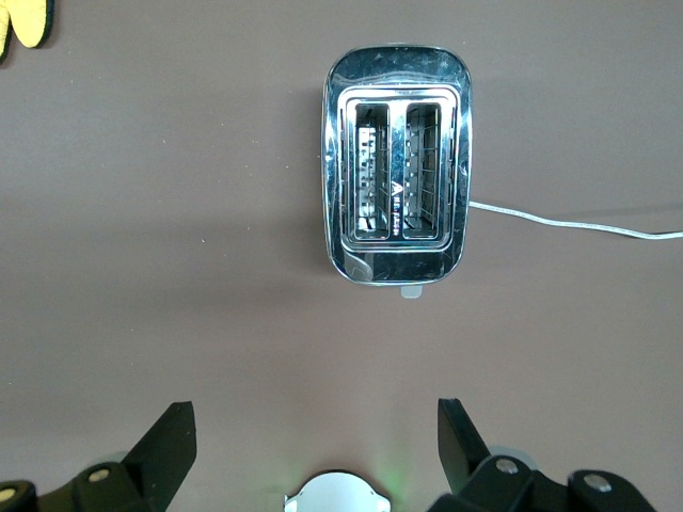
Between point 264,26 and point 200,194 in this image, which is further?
point 200,194

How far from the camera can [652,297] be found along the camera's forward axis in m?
0.634

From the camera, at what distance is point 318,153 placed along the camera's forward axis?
0.591m

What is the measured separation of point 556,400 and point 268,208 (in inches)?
22.08

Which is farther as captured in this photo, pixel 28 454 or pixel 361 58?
pixel 28 454

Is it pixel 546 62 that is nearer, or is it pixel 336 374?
pixel 546 62

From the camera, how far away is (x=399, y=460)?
709mm

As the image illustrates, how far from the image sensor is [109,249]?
0.627m

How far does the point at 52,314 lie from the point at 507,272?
717mm

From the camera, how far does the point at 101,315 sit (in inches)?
25.67

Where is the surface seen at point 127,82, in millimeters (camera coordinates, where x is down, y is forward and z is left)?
(-245, 571, 303)

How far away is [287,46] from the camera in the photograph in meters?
0.559

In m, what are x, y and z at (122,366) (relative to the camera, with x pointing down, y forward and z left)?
(0.178, 0.672, 0.364)

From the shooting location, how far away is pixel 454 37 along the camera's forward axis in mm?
554

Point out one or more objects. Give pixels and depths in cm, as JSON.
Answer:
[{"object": "toaster", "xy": [397, 162], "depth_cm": 42.1}]

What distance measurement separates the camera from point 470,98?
1.332ft

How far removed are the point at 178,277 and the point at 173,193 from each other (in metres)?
0.129

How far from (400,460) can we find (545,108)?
604mm
